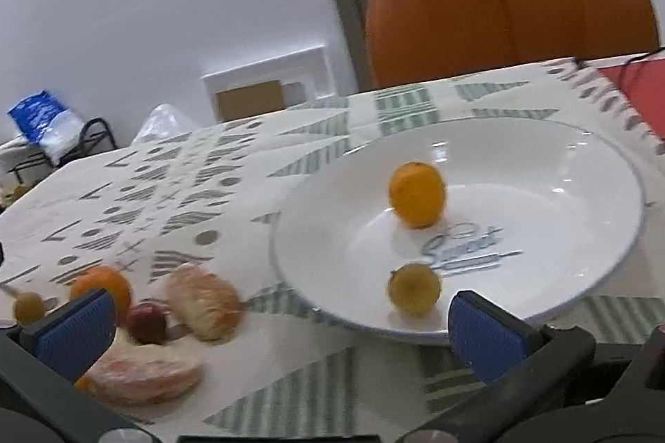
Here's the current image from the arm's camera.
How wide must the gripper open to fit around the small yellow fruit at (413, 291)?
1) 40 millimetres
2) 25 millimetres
2
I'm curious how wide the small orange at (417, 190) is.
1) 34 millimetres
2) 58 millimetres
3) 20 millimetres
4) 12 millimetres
1
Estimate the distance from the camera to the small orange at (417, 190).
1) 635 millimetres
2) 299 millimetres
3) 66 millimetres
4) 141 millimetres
2
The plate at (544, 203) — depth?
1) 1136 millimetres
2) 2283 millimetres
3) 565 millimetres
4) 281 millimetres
4
